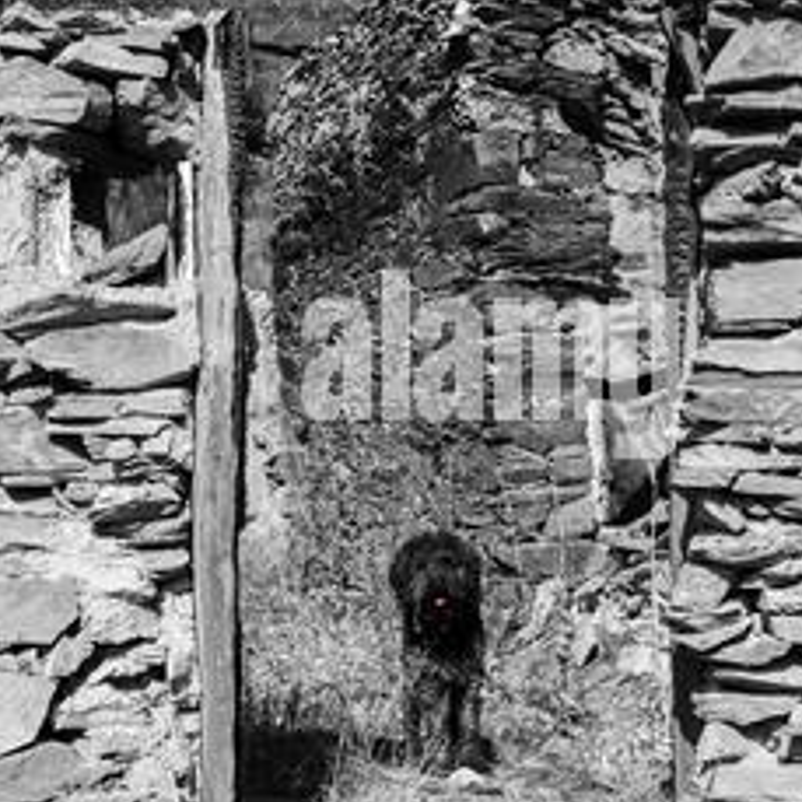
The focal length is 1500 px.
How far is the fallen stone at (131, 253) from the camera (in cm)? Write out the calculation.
Edges: (82, 280), (169, 234)
Physical size ≈ 31.5 cm
Size in the image = √((169 − 82)² + (280 − 234)²) = 98 px
Distance = focal length × physical size ÷ size in the image = 1500 × 31.5 ÷ 98 = 482.1 cm
